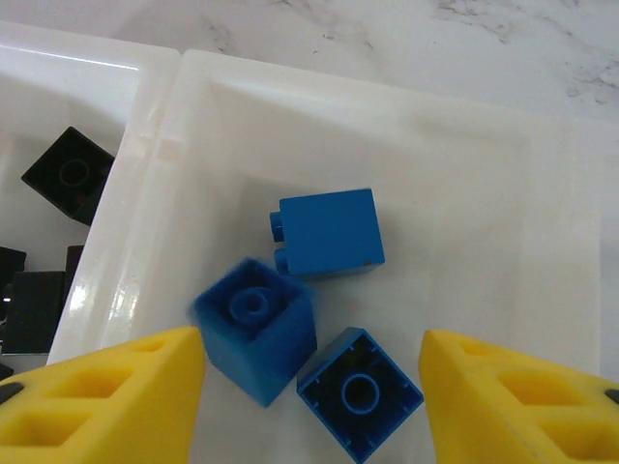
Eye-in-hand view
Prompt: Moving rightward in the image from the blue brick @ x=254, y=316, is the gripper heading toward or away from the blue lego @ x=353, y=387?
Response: toward

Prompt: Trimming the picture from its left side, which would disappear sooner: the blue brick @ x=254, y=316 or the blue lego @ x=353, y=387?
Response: the blue brick

